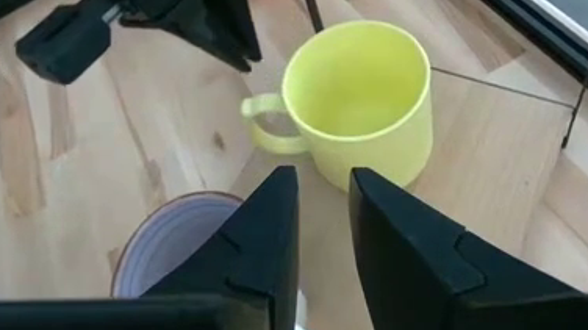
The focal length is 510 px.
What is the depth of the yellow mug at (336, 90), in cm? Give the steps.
True size ≈ 10.9 cm
Edge pixels: (334, 26), (341, 190)
Apparent size = √((341 − 334)² + (190 − 26)²) = 164 px
Distance = focal length × true size / apparent size = 510 × 10.9 / 164 = 33.9 cm
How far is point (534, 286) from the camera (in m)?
0.06
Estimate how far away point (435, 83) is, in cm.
38.6
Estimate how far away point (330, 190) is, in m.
0.36
